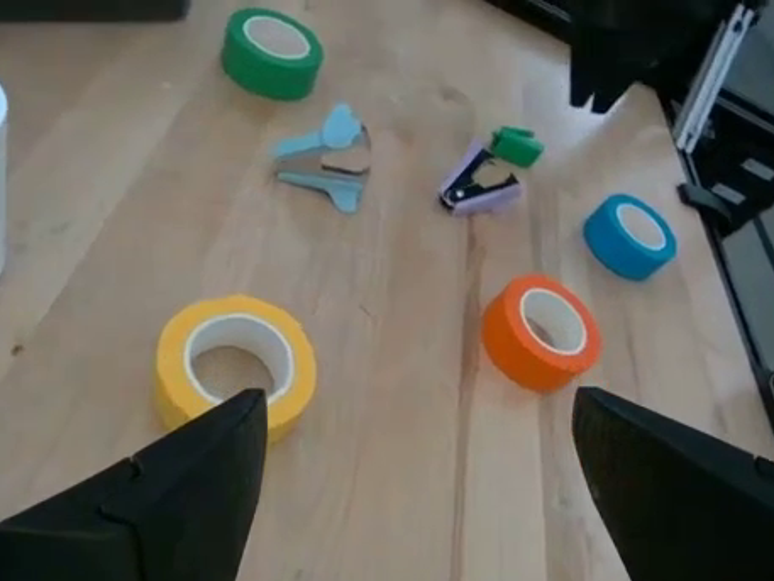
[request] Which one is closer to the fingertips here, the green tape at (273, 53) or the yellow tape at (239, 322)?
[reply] yellow tape
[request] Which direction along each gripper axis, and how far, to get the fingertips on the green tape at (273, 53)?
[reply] 6.9 cm left; 9.0 cm up; 27.6 cm forward
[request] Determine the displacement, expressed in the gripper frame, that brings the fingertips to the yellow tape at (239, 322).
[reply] 6.3 cm left; 2.6 cm down; 11.3 cm forward
